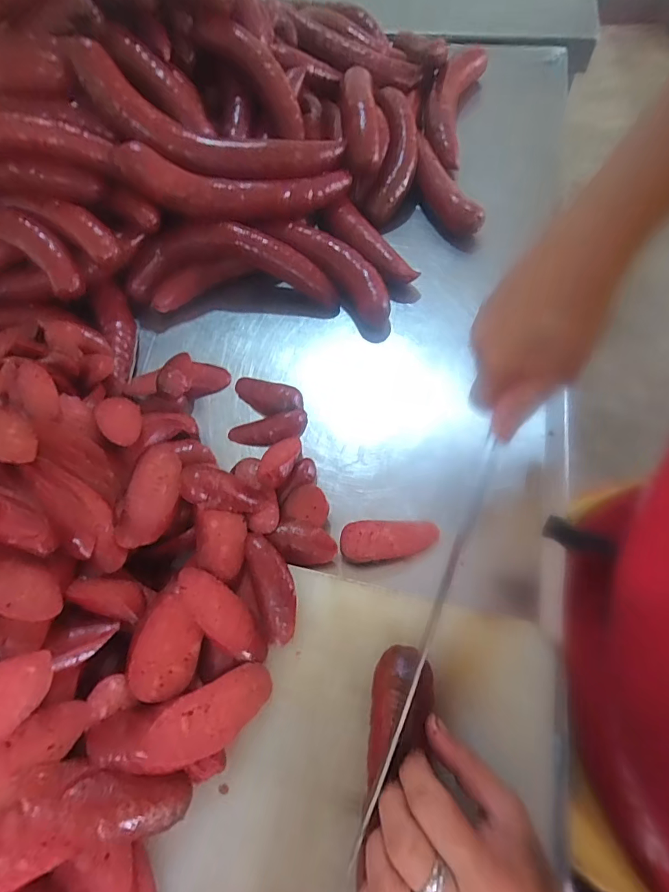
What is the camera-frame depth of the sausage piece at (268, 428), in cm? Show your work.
Opposite edges: (229, 440), (307, 416)
Physical size across the view ≈ 7.9 cm
Size in pixels = √((307 - 229)² + (440 - 416)²) = 82 px
Focal length ≈ 450 px
Distance from the camera = focal length · physical size / size in pixels = 450 · 7.9 / 82 = 43.4 cm
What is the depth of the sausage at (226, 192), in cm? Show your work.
Opposite edges: (113, 157), (347, 191)
Physical size across the view ≈ 26.3 cm
Size in pixels = √((347 - 113)² + (191 - 157)²) = 236 px
Distance from the camera = focal length · physical size / size in pixels = 450 · 26.3 / 236 = 50.1 cm
